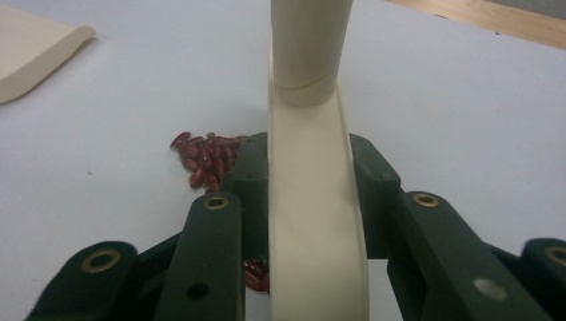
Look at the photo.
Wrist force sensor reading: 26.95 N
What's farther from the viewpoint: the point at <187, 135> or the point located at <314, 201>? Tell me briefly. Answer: It would be the point at <187, 135>.
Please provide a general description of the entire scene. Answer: A dark gripper holds a long, narrow cream-coloured object with a rounded upright part above a white surface. Small, dark red, bean-like items lie on the surface beneath and beside it. Part of another cream-coloured object is visible at the upper left, and a strip of wood appears at the upper right.
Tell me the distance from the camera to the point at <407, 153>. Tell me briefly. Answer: 20cm.
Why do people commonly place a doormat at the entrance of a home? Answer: A doormat allows people to wipe dirt and moisture from their shoes before entering.
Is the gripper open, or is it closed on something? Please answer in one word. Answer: Closed
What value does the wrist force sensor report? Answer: The wrist force sensor reports 26.95 N.
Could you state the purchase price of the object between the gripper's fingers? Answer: The price of that object cannot be determined from the photo.
